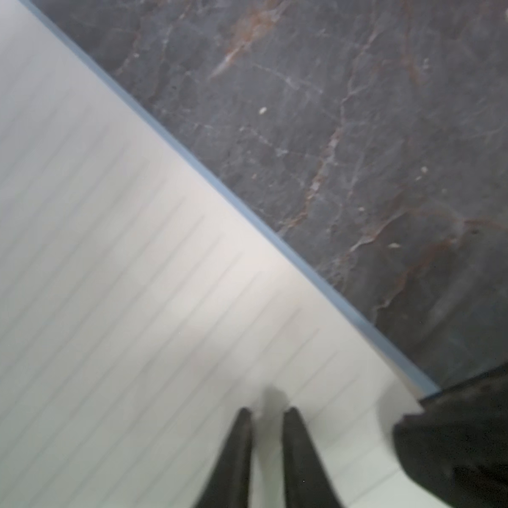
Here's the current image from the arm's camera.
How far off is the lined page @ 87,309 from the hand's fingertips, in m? 0.073
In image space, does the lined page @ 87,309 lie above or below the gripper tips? above
